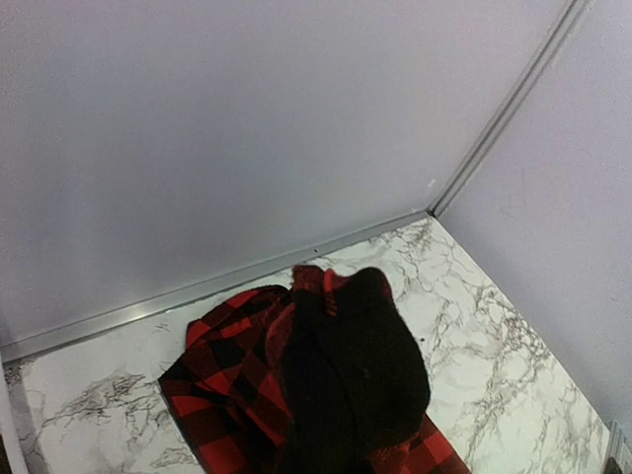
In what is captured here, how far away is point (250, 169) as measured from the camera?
0.331 meters

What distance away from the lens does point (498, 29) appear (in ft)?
1.242

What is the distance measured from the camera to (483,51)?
1.333ft

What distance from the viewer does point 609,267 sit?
1.661 feet

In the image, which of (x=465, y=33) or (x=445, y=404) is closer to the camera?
(x=465, y=33)

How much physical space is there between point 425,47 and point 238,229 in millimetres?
315

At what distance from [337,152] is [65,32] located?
0.321 meters

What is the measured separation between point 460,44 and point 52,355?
0.634m

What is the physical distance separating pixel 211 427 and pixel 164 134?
28.0 cm

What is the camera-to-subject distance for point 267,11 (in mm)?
206

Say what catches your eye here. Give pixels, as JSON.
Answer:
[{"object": "bunched dark fabric", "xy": [346, 385]}]

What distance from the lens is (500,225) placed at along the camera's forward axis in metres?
0.693

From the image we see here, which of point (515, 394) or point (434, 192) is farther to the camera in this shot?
point (434, 192)

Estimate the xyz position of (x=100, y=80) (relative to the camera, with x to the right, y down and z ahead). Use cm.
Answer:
(-14.8, -10.9, 17.0)

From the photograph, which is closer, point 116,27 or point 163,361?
point 116,27

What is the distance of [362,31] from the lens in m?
0.270

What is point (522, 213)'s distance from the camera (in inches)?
25.41

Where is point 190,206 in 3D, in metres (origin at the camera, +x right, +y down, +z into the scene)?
(-0.133, -0.037, 0.318)
